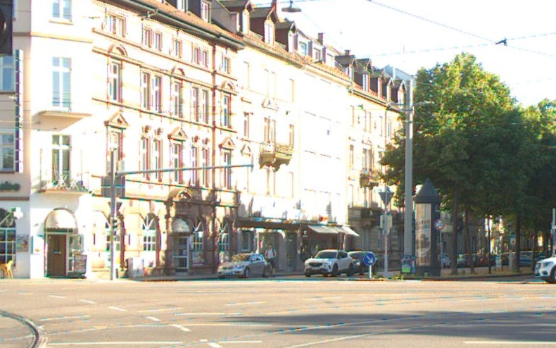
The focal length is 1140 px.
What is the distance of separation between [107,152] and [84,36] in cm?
592

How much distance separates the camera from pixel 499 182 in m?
68.5

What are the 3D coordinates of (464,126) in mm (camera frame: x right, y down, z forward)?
(11221, -2741, 67983)

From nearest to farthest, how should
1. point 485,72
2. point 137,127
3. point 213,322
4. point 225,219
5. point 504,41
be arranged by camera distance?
point 213,322 < point 504,41 < point 137,127 < point 485,72 < point 225,219

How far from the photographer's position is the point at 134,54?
6530 cm

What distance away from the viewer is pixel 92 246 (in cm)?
6046

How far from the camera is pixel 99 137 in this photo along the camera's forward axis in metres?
61.7

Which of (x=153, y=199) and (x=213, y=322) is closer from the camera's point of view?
(x=213, y=322)

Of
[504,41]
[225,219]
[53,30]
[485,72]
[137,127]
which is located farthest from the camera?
[225,219]

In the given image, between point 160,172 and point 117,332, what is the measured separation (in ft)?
135

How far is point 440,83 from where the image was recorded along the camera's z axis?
68210mm

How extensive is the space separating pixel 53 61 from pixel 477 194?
101 feet

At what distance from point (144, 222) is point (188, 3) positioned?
15.0 meters

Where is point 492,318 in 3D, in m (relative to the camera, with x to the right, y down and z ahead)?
(4.05, 2.59, 21.15)

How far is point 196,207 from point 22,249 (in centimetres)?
1527

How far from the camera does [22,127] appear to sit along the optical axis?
58727 mm

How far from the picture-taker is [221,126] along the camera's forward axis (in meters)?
75.4

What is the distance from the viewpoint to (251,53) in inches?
3157

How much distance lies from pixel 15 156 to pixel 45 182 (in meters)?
1.88

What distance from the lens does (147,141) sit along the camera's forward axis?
6711 centimetres

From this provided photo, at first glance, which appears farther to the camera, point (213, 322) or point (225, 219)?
point (225, 219)

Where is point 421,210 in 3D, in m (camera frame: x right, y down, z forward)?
(8.16, 2.00, 64.73)

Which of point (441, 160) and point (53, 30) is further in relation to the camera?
point (441, 160)
